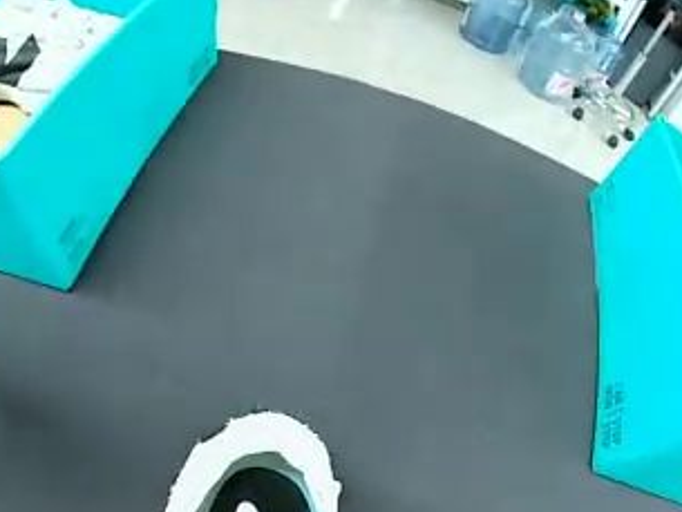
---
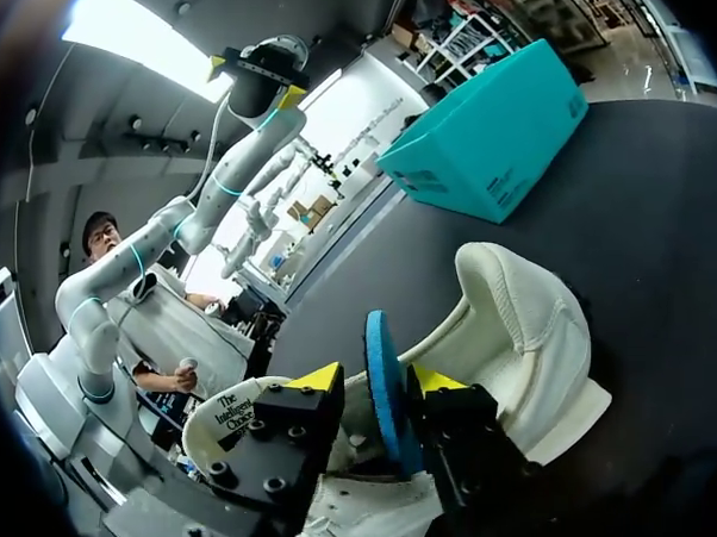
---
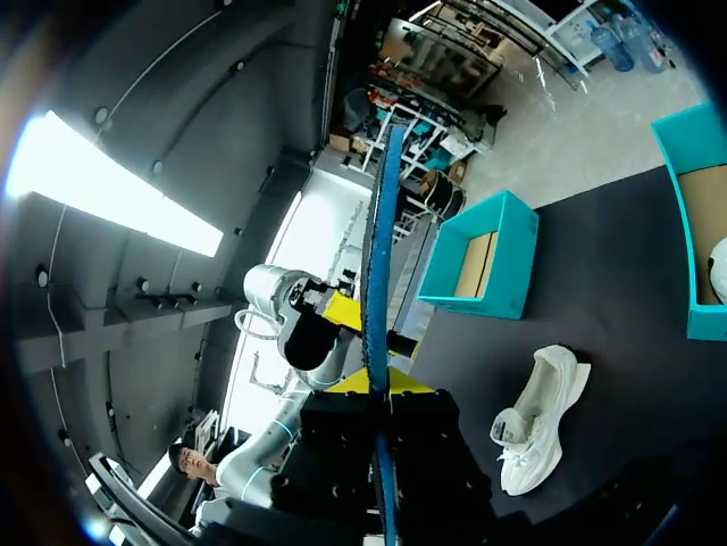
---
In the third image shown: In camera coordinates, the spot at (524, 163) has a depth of 1.87 m.
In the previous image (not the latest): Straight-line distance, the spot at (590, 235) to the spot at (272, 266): 4.93 m.
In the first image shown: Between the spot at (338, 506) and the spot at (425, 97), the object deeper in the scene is the spot at (425, 97).
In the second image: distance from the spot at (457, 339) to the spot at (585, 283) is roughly 0.12 m
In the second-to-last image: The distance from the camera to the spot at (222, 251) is 1.85 m.
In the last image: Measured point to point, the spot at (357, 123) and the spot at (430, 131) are 1.09 m apart.
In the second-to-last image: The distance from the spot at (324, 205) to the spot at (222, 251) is 2.73 m.
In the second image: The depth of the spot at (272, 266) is 4.70 m.
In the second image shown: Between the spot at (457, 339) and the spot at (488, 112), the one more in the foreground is the spot at (457, 339).
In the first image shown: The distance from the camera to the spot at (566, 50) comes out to 1.82 m.
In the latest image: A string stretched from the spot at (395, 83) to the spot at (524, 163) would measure 1.88 m.
